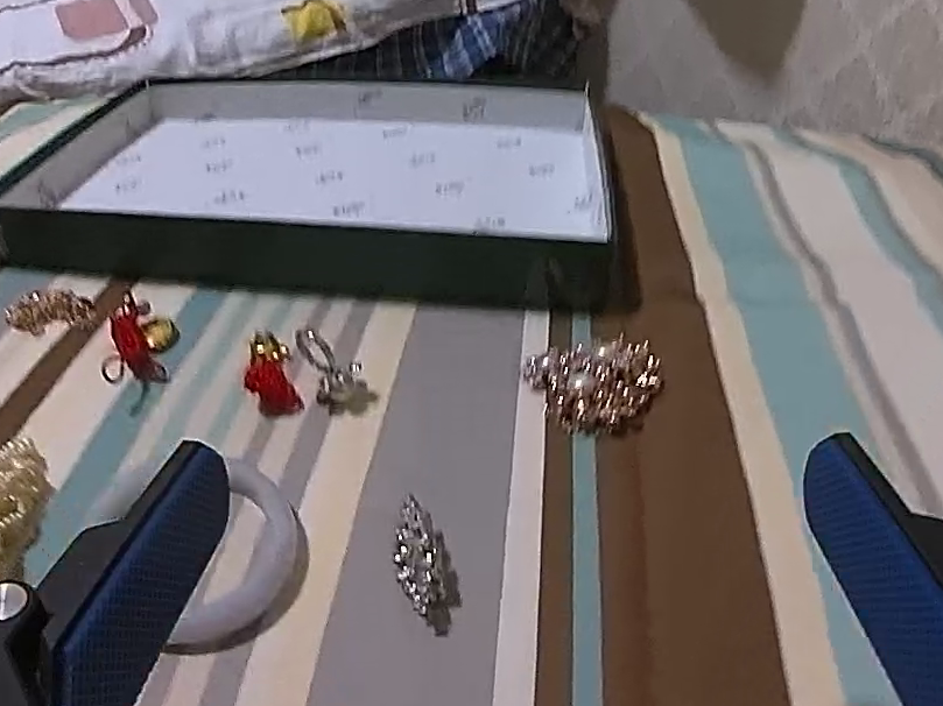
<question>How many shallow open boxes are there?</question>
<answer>Just one.</answer>
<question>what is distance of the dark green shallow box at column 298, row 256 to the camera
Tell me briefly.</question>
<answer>About 29.7 centimeters.</answer>
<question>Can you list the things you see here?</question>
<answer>There are sparkly brooch-like ornaments, two small red ornaments, a pale ring, a dark shallow box, a striped cloth and two blue gripper fingers.</answer>
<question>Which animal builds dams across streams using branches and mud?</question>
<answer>The beaver.</answer>
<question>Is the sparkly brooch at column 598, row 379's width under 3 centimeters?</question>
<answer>No</answer>
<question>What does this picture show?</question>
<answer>A gripper is held over a striped cloth where several pieces of jewellery lie in front of an open, shallow box.</answer>
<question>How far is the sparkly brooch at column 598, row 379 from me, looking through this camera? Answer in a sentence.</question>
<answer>The depth is 25.0 centimeters.</answer>
